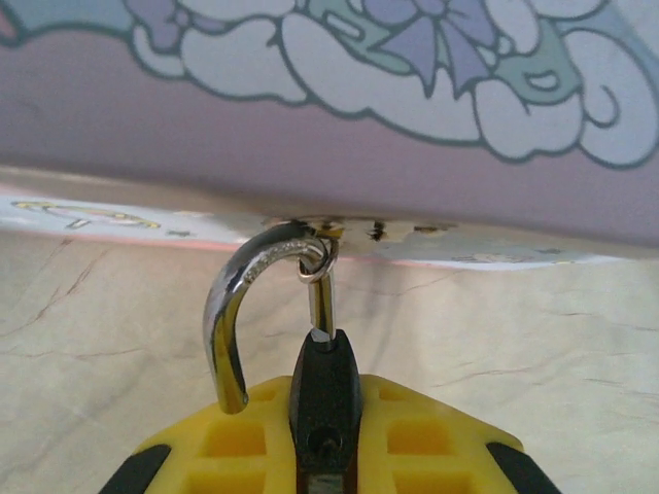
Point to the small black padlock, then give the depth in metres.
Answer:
[325,386], 0.073 metres

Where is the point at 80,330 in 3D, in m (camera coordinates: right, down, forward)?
(-0.060, 0.021, 0.100)

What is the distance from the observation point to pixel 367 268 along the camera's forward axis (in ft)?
0.41

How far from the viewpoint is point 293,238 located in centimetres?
6.0

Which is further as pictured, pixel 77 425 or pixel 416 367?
pixel 416 367

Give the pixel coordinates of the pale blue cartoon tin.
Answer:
(330,112)

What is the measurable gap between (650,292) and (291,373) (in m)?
0.15

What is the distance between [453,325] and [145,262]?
0.10 metres

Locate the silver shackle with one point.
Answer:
(223, 311)

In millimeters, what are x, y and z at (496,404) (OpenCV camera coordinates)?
(59, 53, 136)

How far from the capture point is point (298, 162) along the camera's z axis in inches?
1.74

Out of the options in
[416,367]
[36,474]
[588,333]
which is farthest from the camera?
[588,333]

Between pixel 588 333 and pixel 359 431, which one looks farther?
pixel 588 333

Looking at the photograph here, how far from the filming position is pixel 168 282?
0.11m

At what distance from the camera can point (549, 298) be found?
0.483ft

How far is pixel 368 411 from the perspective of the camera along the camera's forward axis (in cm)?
7.4

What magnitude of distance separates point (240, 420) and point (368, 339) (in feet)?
0.19

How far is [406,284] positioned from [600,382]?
0.09 metres

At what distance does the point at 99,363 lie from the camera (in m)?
0.10

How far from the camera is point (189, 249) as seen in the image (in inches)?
4.32
